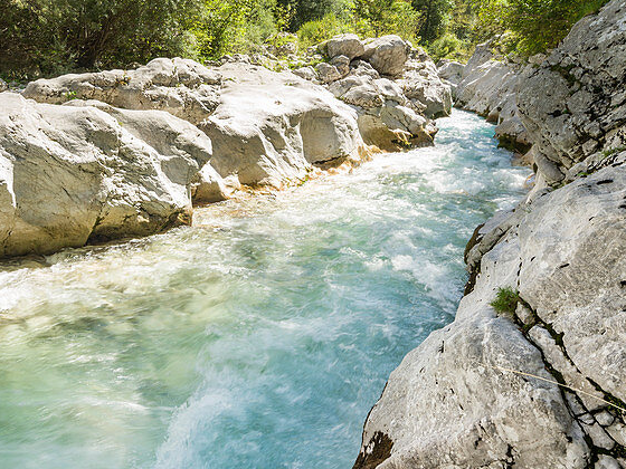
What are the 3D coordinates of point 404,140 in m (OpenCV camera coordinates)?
(2.48, -2.96, 14.88)

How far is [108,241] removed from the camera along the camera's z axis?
6893 mm

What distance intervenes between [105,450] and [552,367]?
327 centimetres

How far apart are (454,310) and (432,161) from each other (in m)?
8.11

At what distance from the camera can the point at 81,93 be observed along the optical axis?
8.12 meters

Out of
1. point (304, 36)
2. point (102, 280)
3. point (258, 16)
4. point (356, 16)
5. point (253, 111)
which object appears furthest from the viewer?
point (356, 16)

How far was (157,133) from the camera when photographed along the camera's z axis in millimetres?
7920

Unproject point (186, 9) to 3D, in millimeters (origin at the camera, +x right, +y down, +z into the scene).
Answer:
(-3758, -6463, 11986)

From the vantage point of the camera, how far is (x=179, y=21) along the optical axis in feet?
40.2

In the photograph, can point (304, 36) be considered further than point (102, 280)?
Yes

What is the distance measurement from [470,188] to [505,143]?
4350 mm

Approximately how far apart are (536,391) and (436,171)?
33.1 ft

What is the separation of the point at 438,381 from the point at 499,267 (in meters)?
1.53

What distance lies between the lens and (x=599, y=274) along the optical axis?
307 cm

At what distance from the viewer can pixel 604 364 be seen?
267 cm

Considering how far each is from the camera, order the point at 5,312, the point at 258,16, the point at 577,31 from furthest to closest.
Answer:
the point at 258,16 → the point at 577,31 → the point at 5,312

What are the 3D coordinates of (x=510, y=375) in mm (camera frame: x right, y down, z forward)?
(1009, 785, 2793)

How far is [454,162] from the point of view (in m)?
13.2

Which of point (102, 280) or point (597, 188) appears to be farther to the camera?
point (102, 280)

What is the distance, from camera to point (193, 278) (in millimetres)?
6220

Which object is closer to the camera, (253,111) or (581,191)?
(581,191)

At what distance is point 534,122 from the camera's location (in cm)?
717

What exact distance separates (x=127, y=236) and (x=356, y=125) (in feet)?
26.8
